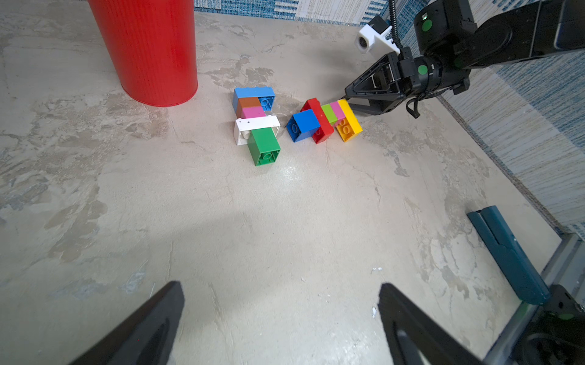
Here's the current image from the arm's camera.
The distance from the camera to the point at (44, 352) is 16.1 centimeters.
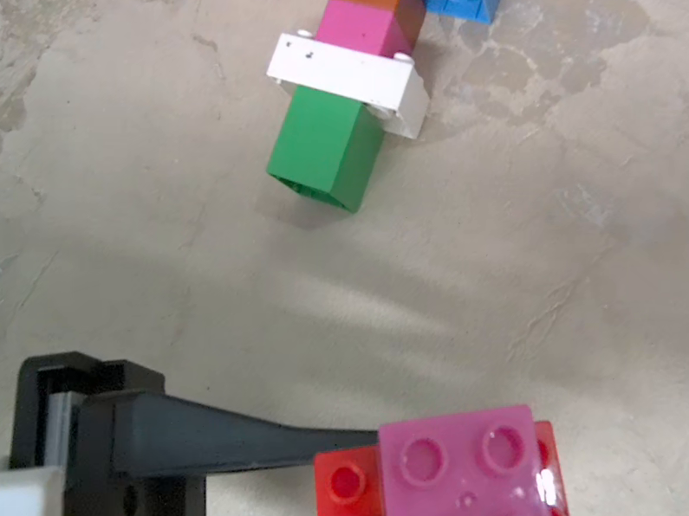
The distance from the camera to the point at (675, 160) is 22.5 centimeters.
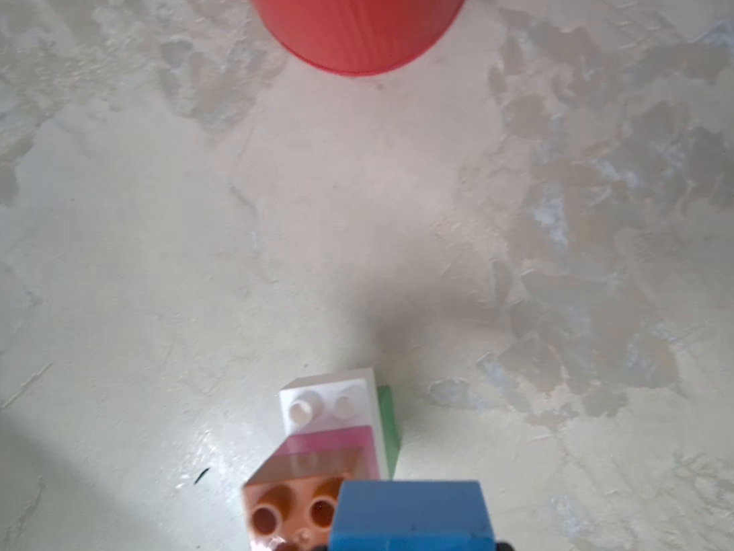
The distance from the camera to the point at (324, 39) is 19.6 centimeters.
